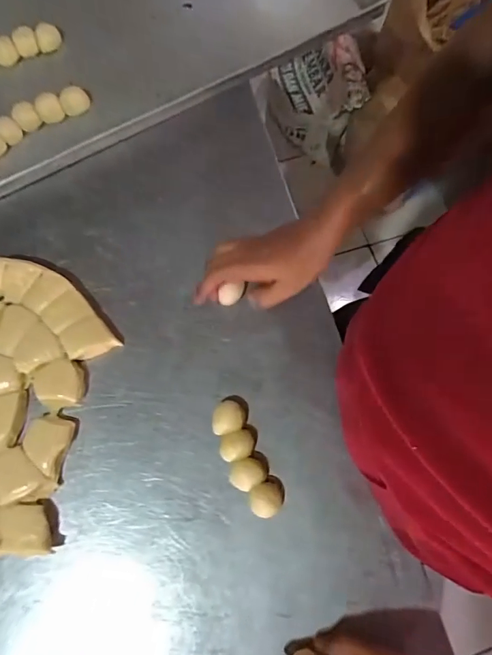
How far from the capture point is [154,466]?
0.499 metres

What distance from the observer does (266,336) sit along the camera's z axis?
539 mm

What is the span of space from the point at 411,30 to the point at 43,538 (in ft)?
3.727

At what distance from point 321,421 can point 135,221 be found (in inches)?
13.52

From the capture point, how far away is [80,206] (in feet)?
1.918

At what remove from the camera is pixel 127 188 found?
58.4cm

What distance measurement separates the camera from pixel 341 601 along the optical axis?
0.453 metres

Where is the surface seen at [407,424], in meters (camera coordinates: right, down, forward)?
(0.107, 0.064, 0.295)

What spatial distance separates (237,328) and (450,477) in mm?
321

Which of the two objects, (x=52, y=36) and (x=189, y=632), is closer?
(x=189, y=632)

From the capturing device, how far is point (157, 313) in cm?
54.8

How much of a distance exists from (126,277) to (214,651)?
422 mm

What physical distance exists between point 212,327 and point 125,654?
13.78 inches

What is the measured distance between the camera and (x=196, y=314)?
548mm

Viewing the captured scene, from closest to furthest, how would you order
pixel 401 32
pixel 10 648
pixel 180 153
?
pixel 10 648
pixel 180 153
pixel 401 32

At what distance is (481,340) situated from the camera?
0.806ft

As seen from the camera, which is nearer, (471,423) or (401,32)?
(471,423)

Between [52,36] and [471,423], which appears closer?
[471,423]

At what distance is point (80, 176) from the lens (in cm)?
59.0

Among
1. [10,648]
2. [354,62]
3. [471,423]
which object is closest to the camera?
[471,423]

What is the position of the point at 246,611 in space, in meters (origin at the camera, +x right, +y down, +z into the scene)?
(0.000, 0.290, 0.458)

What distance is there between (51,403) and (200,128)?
1.508ft

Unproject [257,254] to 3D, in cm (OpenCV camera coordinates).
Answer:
(1.3, -7.9, 48.6)
